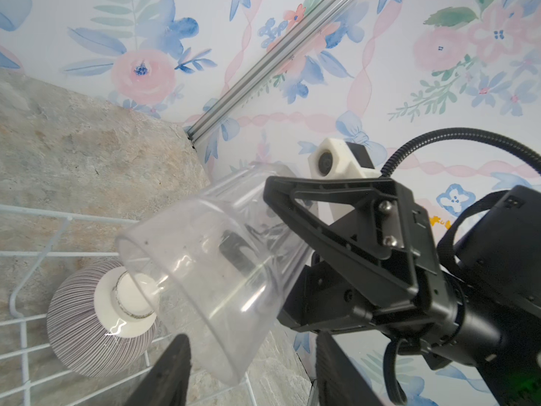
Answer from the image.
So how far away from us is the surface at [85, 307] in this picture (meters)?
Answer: about 0.217 meters
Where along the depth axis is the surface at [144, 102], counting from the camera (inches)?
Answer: about 21.6 inches
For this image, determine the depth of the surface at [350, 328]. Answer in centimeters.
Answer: about 16.3 centimeters
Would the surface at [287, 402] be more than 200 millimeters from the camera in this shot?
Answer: yes
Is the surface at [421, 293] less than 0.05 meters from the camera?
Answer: no
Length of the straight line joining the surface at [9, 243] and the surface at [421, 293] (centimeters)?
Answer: about 36.6 centimeters
